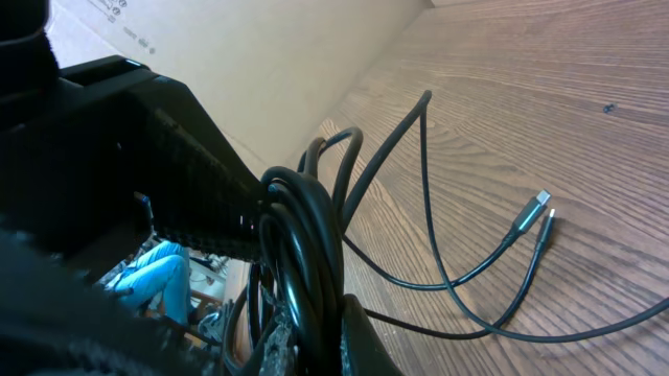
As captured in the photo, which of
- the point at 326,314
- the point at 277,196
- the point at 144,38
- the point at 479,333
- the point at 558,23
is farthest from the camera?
the point at 144,38

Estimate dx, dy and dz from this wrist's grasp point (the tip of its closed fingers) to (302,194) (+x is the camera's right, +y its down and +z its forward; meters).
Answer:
(-0.008, -0.032, 0.001)

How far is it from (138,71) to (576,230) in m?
0.311

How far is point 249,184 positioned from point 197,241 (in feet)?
0.131

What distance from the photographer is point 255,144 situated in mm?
968

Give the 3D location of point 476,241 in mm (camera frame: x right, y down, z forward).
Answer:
(142, 55, 332)

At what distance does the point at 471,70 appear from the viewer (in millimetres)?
528

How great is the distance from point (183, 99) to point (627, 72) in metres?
0.396

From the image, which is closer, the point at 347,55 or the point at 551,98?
the point at 551,98

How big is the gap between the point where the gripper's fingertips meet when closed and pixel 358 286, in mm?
343

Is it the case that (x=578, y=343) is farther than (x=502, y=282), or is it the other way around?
(x=502, y=282)

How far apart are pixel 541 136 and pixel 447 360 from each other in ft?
0.790

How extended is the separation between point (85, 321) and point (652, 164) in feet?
1.147

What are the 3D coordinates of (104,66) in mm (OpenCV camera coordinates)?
(-79, -42, 116)

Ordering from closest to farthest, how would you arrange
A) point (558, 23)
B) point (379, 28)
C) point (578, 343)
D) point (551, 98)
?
point (578, 343) < point (551, 98) < point (558, 23) < point (379, 28)

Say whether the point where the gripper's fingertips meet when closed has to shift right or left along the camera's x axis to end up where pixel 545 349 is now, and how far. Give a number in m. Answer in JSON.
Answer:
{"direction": "right", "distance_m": 0.149}

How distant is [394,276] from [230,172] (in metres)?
0.318

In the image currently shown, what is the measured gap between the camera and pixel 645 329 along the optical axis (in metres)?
0.204

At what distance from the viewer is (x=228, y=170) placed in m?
0.106

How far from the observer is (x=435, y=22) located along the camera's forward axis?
2.527 ft

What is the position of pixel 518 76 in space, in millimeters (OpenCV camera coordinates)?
(240, -140, 432)

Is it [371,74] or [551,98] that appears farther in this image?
[371,74]

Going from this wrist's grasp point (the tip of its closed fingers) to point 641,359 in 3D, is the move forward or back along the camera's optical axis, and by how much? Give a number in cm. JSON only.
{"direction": "forward", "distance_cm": 10.3}

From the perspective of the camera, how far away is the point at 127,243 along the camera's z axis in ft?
0.430

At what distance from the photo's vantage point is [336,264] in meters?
0.087

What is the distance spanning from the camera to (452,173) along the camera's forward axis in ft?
1.371

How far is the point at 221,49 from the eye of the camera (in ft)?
2.800
